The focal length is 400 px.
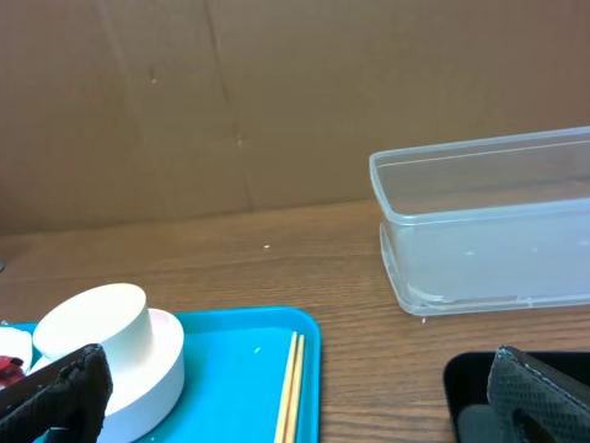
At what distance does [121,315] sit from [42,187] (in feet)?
1.683

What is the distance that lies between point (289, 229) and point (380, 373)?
11.48 inches

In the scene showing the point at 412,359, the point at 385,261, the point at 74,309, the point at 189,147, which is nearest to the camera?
the point at 74,309

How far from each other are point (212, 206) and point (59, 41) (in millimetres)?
317

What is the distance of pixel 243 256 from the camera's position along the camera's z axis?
527 mm

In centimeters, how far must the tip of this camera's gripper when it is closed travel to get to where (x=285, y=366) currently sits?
25.7

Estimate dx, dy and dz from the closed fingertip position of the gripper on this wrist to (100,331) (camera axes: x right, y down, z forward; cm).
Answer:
(-13.4, 4.1, 17.8)

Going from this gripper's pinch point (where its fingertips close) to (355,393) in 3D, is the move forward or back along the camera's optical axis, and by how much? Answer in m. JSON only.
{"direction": "forward", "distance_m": 0.211}

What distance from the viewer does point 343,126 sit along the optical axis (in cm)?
57.8

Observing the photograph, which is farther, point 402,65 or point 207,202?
point 207,202

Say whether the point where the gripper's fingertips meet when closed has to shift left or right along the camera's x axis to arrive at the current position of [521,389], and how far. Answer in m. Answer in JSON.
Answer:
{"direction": "right", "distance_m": 0.046}

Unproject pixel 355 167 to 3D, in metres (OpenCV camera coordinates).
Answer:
(0.093, -0.081, 0.607)

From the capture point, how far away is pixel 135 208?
67.8 centimetres

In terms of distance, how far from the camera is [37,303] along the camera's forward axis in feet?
1.647

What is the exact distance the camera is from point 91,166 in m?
0.648

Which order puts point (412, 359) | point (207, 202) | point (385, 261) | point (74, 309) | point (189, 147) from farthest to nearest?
1. point (207, 202)
2. point (189, 147)
3. point (385, 261)
4. point (412, 359)
5. point (74, 309)

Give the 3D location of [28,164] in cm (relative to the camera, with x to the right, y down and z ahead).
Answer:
(-44.0, -9.5, 65.7)

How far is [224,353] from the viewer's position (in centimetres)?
36.3

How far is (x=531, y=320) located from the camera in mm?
344

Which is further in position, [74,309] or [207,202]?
[207,202]

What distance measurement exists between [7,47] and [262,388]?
59.9cm

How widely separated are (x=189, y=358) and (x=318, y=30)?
427 mm

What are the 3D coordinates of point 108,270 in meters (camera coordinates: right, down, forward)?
(-0.257, 0.067, 0.551)

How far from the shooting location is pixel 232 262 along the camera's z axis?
0.518m

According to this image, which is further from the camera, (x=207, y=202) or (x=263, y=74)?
(x=207, y=202)

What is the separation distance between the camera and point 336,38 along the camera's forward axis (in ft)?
1.719

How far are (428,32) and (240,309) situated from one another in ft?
1.370
